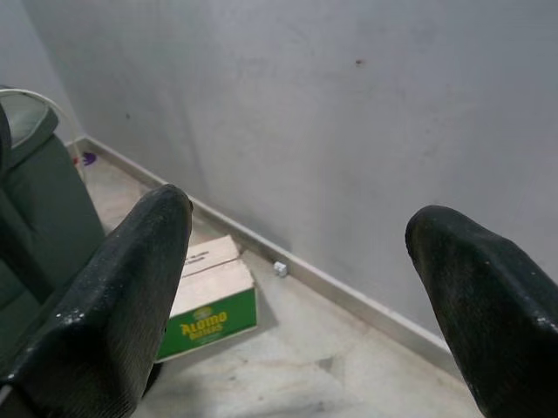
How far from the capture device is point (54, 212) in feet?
2.817

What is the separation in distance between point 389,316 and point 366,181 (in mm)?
368

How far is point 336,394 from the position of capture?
817 mm

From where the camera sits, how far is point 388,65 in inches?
21.32

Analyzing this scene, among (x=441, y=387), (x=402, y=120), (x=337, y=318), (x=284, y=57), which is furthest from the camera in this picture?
(x=337, y=318)

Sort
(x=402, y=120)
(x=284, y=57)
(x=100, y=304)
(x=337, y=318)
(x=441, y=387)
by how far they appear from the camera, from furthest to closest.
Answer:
(x=337, y=318) > (x=441, y=387) > (x=284, y=57) > (x=402, y=120) > (x=100, y=304)

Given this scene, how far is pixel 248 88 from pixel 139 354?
76.7 cm

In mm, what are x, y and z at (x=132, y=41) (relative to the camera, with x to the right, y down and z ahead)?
(-406, -458, 956)

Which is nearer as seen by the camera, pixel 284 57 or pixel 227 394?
pixel 284 57

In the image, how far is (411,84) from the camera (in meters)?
0.535

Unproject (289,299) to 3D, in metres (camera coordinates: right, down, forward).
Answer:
(0.027, 0.257, 0.999)

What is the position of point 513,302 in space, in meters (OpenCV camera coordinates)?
(0.040, 0.016, 0.061)

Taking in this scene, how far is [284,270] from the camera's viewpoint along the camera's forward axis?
1046 millimetres

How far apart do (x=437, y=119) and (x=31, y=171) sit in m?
0.859

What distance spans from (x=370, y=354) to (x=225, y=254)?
441 mm

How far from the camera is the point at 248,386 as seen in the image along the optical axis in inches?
33.26

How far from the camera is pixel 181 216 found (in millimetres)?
94

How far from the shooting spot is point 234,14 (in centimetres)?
68.9

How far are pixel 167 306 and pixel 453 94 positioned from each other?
53.5 centimetres

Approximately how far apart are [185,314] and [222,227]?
0.412 metres

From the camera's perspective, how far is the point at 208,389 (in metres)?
0.846

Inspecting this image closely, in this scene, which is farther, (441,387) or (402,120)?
(441,387)
